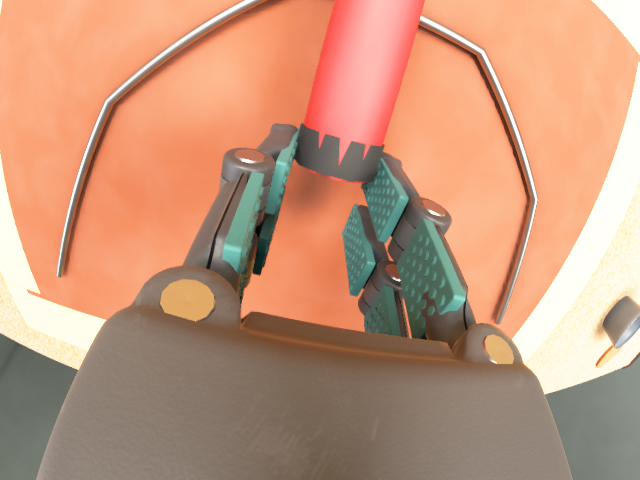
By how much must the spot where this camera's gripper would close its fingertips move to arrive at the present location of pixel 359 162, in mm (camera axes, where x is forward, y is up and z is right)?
(-22, 13, 13)

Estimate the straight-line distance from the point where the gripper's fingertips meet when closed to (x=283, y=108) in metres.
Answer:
0.07

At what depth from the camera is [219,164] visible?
171mm

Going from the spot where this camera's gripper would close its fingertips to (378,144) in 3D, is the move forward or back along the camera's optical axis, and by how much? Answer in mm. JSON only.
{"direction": "back", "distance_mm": 21}

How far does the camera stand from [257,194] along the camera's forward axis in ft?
0.23

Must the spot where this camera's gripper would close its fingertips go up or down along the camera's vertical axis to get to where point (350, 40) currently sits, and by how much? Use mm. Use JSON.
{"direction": "up", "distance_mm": 51}

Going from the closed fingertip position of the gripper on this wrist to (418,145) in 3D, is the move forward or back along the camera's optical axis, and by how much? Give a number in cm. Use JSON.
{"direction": "forward", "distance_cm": 4.2}

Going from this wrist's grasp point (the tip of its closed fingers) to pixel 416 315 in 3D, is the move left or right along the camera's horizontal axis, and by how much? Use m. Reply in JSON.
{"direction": "right", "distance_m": 0.024}

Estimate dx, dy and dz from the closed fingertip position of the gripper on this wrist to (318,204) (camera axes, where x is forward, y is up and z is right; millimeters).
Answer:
(60, 7, -2)

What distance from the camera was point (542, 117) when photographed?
0.16m

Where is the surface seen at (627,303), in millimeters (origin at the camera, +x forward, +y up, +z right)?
(304, -112, 544)

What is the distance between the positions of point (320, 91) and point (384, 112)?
2.5 centimetres

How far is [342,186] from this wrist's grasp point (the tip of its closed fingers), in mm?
59

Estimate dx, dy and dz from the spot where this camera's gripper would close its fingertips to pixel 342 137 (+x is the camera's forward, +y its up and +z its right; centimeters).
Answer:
(-2.8, 2.0, 0.7)

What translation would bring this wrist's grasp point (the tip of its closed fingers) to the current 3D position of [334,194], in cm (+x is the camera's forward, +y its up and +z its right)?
(5.7, 1.3, 0.8)

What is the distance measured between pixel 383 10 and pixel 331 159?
0.190ft

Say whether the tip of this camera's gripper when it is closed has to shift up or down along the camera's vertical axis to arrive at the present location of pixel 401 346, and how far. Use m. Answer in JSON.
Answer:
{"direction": "down", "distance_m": 0.035}

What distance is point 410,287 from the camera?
82mm

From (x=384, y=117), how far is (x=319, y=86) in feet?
0.09

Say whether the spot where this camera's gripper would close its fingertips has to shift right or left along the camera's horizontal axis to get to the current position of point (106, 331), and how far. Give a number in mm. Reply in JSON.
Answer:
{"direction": "left", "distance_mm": 29}
